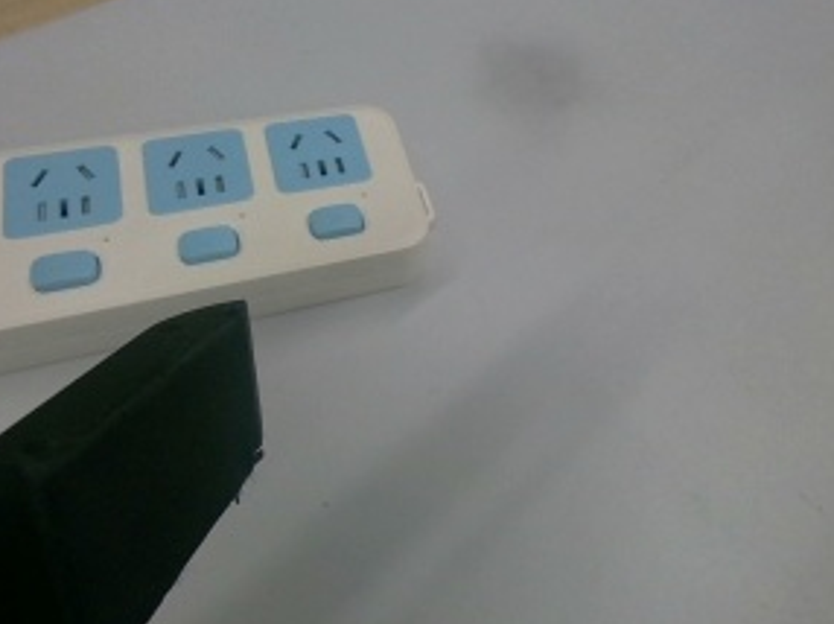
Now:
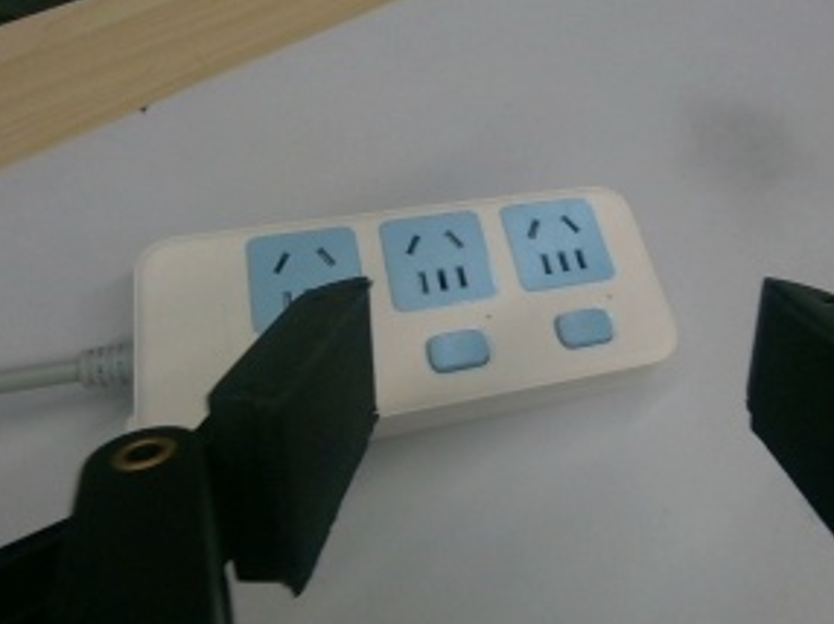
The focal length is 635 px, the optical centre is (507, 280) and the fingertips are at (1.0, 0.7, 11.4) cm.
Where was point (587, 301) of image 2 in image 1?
[342, 199]
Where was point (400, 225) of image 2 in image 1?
[164, 143]
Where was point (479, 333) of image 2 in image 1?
[231, 229]
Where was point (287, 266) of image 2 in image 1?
[45, 181]
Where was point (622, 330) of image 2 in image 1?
[374, 223]
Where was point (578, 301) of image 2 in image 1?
[333, 199]
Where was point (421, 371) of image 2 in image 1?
[170, 264]
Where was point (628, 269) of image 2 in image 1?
[385, 172]
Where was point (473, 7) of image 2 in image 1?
out of view
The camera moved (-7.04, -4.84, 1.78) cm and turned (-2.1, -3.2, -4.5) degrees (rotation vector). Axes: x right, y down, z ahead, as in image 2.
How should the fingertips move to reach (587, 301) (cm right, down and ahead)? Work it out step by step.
Same point in image 1: (342, 199)
Lens distortion: small
With the camera's turn undone = (342, 199) rotated by (2.1, 3.2, 4.5) degrees = (386, 165)
Disparity in x = 386 − 587 = -201 px
Pixels from centre = 386 − 507 = -121 px
Depth = (focal length × move right − pixels from centre × move ahead) / disparity = (635 × (-7.04) − (-121) × 1.78) / (-201) = (-4470.4 − (-215.38)) / (-201) = -4255.02 / (-201) = 21.2 cm
Right of the camera = (x − centre x) × depth / focal length = (587 − 507) × 21.2 / 635 = 2.7 cm
Down from the camera = (y − centre y) × depth / focal length = (301 − 280) × 21.2 / 635 = 0.7 cm
From the fingertips = (right, down, depth) − fingertips = (2.7, 0.7, 21.2) − (1.0, 0.7, 11.4) = (1.7, 0.0, 9.8) cm
Would the fingertips close on that exact spot? no
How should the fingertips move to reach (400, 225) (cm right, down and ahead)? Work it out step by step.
Same point in image 1: (164, 143)
Lens distortion: small
With the camera's turn undone = (164, 143) rotated by (2.1, 3.2, 4.5) degrees = (218, 98)
Disparity in x = 218 − 400 = -182 px
Pixels from centre = 218 − 507 = -289 px
Depth = (focal length × move right − pixels from centre × move ahead) / disparity = (635 × (-7.04) − (-289) × 1.78) / (-182) = (-4470.4 − (-514.42)) / (-182) = -3955.98 / (-182) = 21.7 cm
Right of the camera = (x − centre x) × depth / focal length = (400 − 507) × 21.7 / 635 = -3.7 cm
Down from the camera = (y − centre y) × depth / focal length = (225 − 280) × 21.7 / 635 = -1.9 cm
From the fingertips = (right, down, depth) − fingertips = (-3.7, -1.9, 21.7) − (1.0, 0.7, 11.4) = (-4.7, -2.6, 10.3) cm
Would the fingertips close on that exact spot? no
